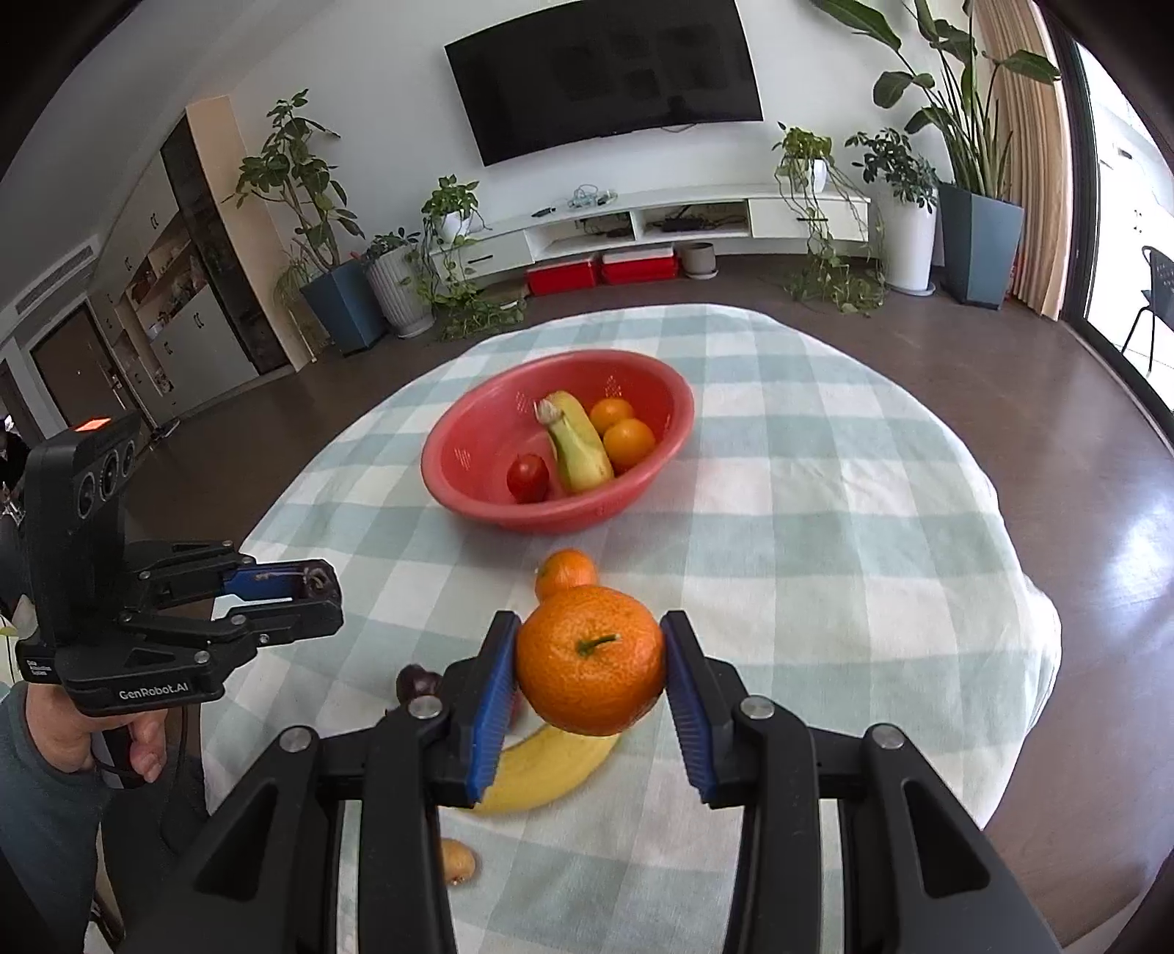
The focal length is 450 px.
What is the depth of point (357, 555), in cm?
33.7
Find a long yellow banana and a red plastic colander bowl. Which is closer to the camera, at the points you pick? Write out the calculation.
Long yellow banana: pixel (548, 763), depth ≈ 17.5 cm
Red plastic colander bowl: pixel (470, 448), depth ≈ 34.8 cm
Depths: 17.5 < 34.8
Closer: long yellow banana
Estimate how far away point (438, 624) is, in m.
0.275
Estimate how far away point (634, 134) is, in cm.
153.7
